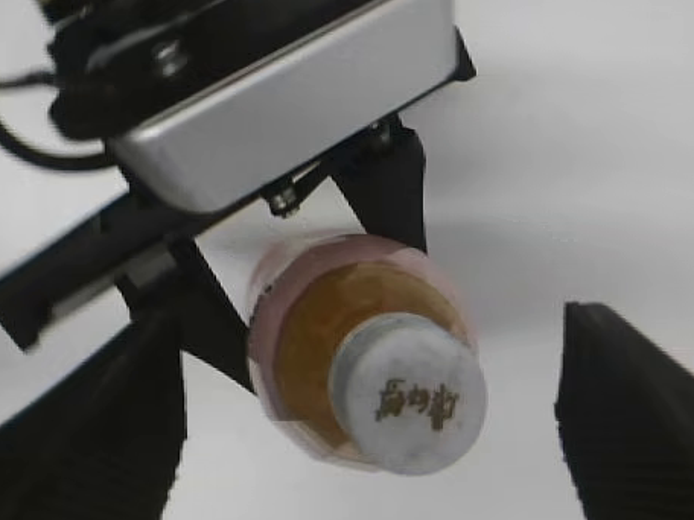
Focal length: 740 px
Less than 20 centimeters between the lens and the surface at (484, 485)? no
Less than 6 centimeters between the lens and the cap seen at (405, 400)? no
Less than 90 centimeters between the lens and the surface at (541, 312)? yes
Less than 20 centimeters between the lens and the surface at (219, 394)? no
